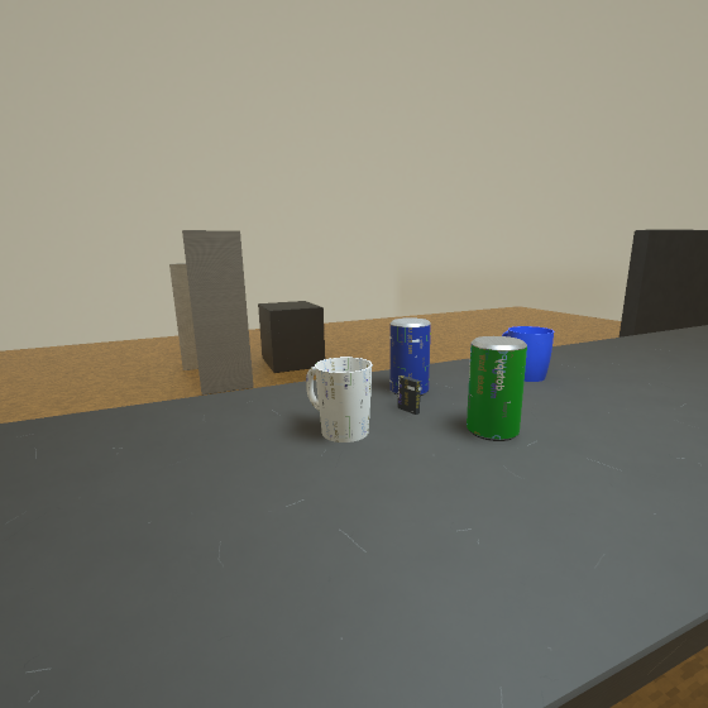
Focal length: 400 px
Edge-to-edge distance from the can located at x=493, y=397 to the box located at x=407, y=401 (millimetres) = 73 millimeters
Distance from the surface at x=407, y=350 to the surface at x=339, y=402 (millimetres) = 190 millimeters
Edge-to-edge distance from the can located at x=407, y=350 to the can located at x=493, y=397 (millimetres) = 118 millimeters
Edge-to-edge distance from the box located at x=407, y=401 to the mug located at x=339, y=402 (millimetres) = 76 millimeters
